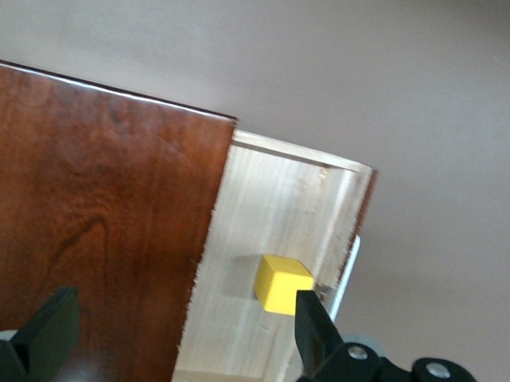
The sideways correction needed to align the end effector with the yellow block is 0.090 metres to the right.
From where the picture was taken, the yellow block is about 0.409 metres away.
